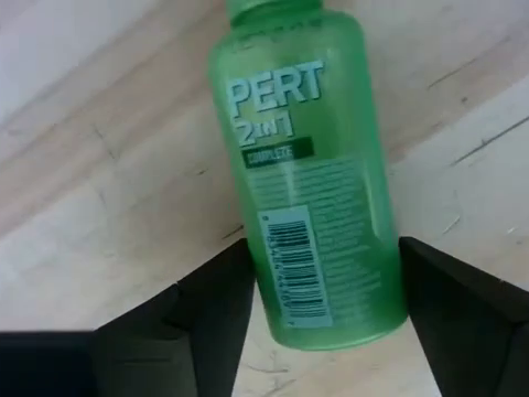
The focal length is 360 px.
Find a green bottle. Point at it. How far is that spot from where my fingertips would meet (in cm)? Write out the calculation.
Where the fingertips would meet: at (333, 258), depth ~ 10.9 cm
Green bottle: at (290, 73), depth ~ 7.1 cm
Ahead = object depth - fingertip depth = 7.1 - 10.9 = -3.8 cm
Right of the fingertips ~ -1.2 cm
Down from the fingertips ~ -4.3 cm
Total distance = sqrt(ahead**2 + right**2 + down**2) = sqrt((-3.8)**2 + (-1.2)**2 + (-4.3)**2) = 5.9 cm
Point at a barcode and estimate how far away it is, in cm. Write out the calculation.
Position in the image: (292, 253)
Edge pixels: (273, 273), (319, 263)
Apparent span = sqrt((319 - 273)**2 + (273 - 263)**2) = 47 px
Real span ~ 1.1 cm
Distance from the camera = focal length * real span / apparent span = 360 * 1.1 / 47 = 8.4 cm
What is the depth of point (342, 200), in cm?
7.7
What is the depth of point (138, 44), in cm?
9.3
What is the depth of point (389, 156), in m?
0.101
